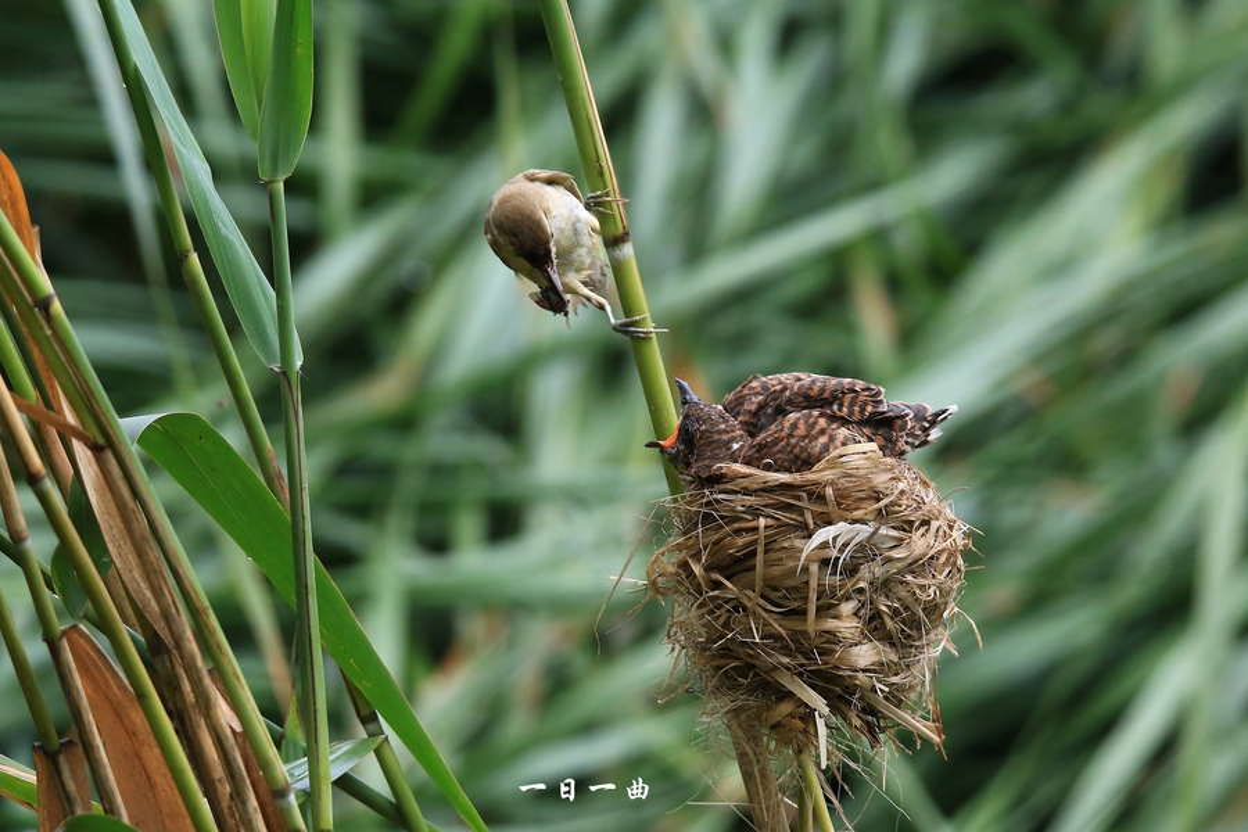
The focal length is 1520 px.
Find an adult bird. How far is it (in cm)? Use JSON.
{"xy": [553, 243], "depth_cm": 51.3}
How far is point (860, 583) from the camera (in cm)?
49.3
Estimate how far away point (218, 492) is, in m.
0.396
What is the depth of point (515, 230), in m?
0.491
